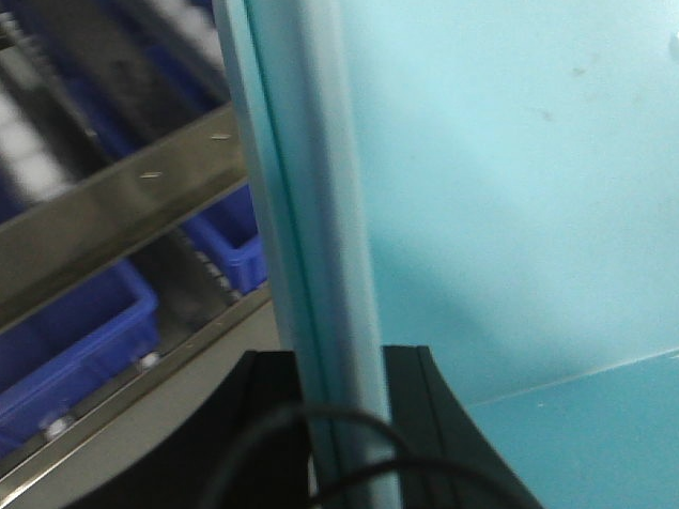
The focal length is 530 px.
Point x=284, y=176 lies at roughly 0.073 metres from the camera.
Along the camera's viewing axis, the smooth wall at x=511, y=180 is 0.174 metres out.
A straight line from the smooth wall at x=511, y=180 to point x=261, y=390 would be 0.121 metres long.
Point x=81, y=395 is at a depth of 0.776 metres.
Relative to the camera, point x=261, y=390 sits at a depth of 0.086 metres.
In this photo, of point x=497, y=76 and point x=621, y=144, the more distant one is point x=621, y=144.
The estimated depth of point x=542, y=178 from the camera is 0.178 metres.
